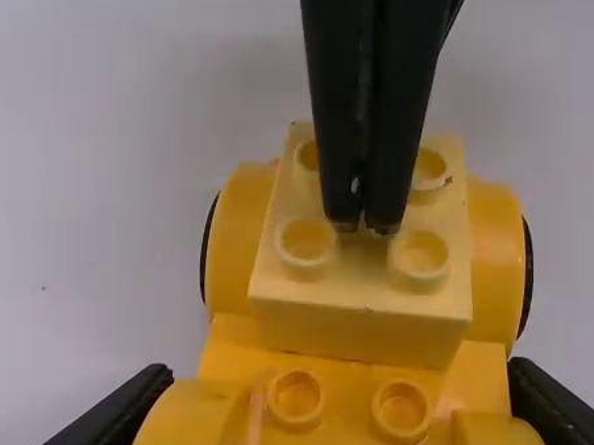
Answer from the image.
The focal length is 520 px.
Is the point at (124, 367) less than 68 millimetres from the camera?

No.

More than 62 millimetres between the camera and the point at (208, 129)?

Yes.

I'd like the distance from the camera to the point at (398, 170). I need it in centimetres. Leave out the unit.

6.0

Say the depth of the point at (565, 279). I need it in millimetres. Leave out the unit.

113

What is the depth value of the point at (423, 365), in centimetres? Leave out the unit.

7.9

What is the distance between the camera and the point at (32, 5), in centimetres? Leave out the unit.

19.9

